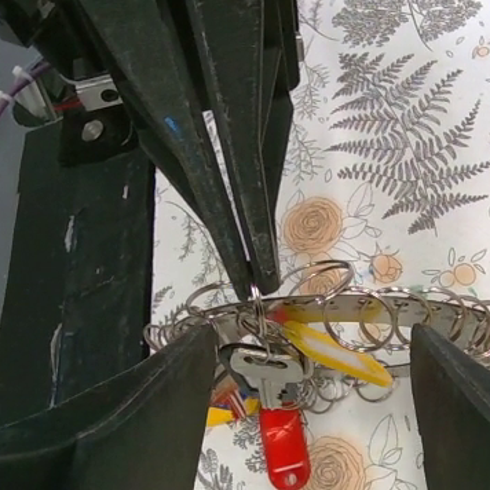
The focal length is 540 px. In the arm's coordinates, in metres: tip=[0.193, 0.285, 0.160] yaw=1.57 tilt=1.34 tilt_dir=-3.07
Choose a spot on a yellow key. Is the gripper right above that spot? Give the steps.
Yellow key: pixel (317, 344)
Where the gripper would land: (337, 363)
Error right in the image ≈ -0.005 m
Error up in the image ≈ 0.005 m
Image right, in the arm's axes = (cos(yaw), sin(yaw)) = (cos(1.57), sin(1.57)) = (0.001, 1.000)
Image up, in the arm's axes = (-sin(yaw), cos(yaw)) = (-1.000, 0.001)
Move = error right * image right + error up * image up = -0.005 * (0.001, 1.000) + 0.005 * (-1.000, 0.001) = (-0.005, -0.005) m
Goal = tip + move = (0.193, 0.285) + (-0.005, -0.005) = (0.188, 0.280) m
Distance to move = sqrt((-0.005)^2 + (-0.005)^2) = 0.007 m
Lined up (within 0.02 m)? 0.007 < 0.02, so yes
